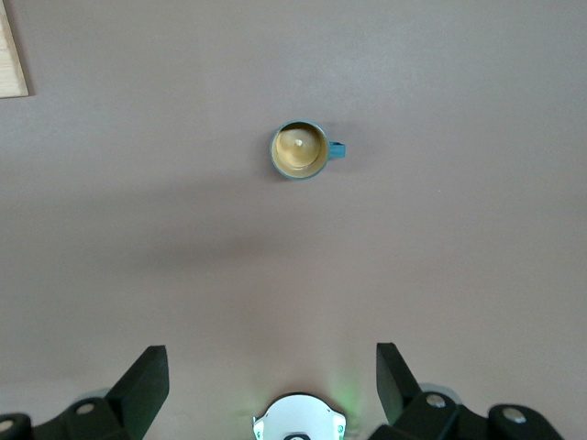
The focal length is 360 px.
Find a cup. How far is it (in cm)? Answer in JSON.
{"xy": [300, 150], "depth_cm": 56.8}
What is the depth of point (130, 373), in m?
0.126
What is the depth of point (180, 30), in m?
0.520
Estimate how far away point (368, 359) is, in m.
0.687
